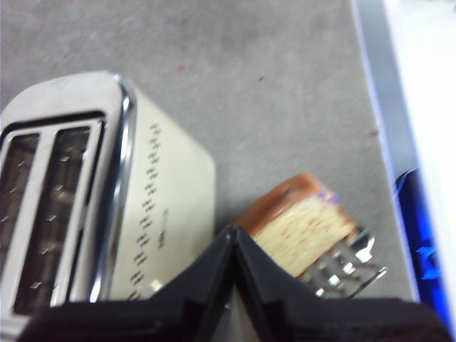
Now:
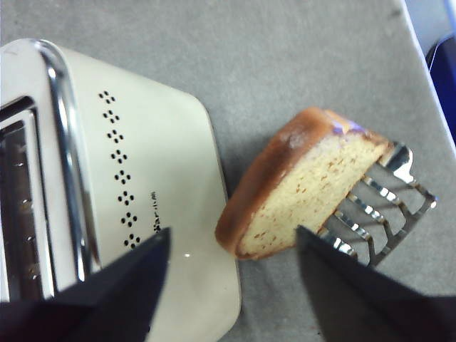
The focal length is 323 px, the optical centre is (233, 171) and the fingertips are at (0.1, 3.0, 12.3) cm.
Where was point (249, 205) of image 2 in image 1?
[249, 228]
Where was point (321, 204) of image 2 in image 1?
[295, 259]
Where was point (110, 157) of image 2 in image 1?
[145, 172]
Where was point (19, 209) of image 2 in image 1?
[51, 195]
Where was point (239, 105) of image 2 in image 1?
[241, 168]
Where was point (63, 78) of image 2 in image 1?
[131, 107]
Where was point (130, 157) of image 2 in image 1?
[157, 177]
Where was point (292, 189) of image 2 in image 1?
[280, 230]
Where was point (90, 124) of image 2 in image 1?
[140, 144]
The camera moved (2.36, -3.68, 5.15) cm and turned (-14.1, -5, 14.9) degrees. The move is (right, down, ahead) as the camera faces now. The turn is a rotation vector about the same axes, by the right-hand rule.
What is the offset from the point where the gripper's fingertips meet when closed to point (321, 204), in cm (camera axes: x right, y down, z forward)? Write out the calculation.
Match in image 1: (295, 259)
Lens distortion: small
Without the rotation = (295, 259) rotated by (14.1, 5, -14.9) degrees = (333, 157)
Shift in y = 157 - 204 = -47 px
Pixels from centre = 157 - 171 = -14 px
Depth = (focal length * move down - pixels from centre * move ahead) / shift = (323 * (-3.68) - (-14) * 5.15) / (-47) = (-1188.64 - (-72.1)) / (-47) = -1116.54 / (-47) = 23.8 cm
Right of the camera = (x - centre x) * depth / focal length = (321 - 233) * 23.8 / 323 = 6.5 cm
Down from the camera = (y - centre y) * depth / focal length = (204 - 171) * 23.8 / 323 = 2.4 cm
From the fingertips = (right, down, depth) - fingertips = (6.5, 2.4, 23.8) - (0.1, 3.0, 12.3) = (6.4, -0.6, 11.5) cm
Between the fingers? no
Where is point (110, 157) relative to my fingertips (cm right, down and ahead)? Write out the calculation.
Match in image 1: (145, 172)
Lens distortion: small
Without the rotation = (145, 172) rotated by (14.1, 5, -14.9) degrees = (166, 112)
Shift in x = 166 - 110 = 56 px
Pixels from centre = 166 - 233 = -67 px
Depth = (focal length * move right - pixels from centre * move ahead) / shift = (323 * 2.36 - (-67) * 5.15) / 56 = (762.28 - (-345.05)) / 56 = 1107.33 / 56 = 19.8 cm
Right of the camera = (x - centre x) * depth / focal length = (110 - 233) * 19.8 / 323 = -7.5 cm
Down from the camera = (y - centre y) * depth / focal length = (157 - 171) * 19.8 / 323 = -0.9 cm
From the fingertips = (right, down, depth) - fingertips = (-7.5, -0.9, 19.8) - (0.1, 3.0, 12.3) = (-7.6, -3.9, 7.5) cm
Between the fingers? no
